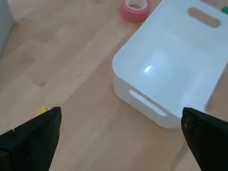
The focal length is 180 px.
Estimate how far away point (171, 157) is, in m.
0.265
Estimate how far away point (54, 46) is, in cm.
33.6
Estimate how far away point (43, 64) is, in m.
0.319
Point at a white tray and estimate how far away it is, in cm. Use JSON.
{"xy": [212, 52], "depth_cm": 32.9}
